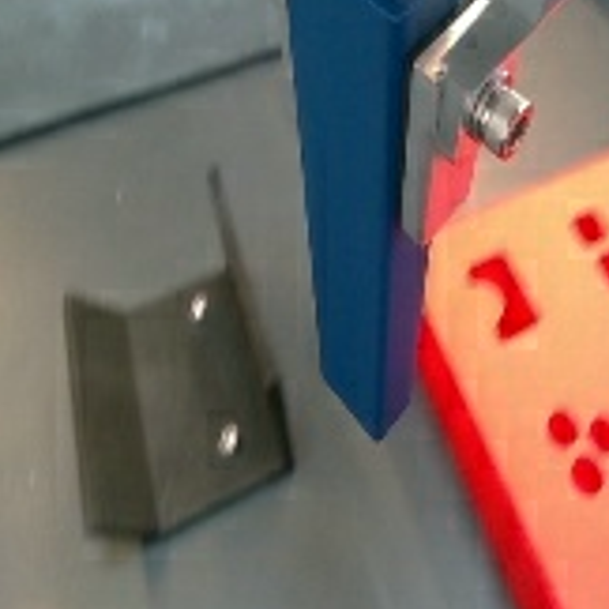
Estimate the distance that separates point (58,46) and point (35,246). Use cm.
Taking depth into account, point (58,46) and point (35,246) are 13.8 cm apart.
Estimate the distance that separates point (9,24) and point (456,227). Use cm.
Taking depth into account, point (9,24) and point (456,227) are 38.4 cm apart.
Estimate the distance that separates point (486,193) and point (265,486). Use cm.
Taking depth into account, point (486,193) and point (265,486) are 22.5 cm apart.
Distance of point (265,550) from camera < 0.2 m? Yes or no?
no
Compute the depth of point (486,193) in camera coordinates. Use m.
The estimated depth of point (486,193) from the camera is 0.422 m.
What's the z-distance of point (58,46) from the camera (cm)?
In camera coordinates, point (58,46) has a depth of 48.8 cm.
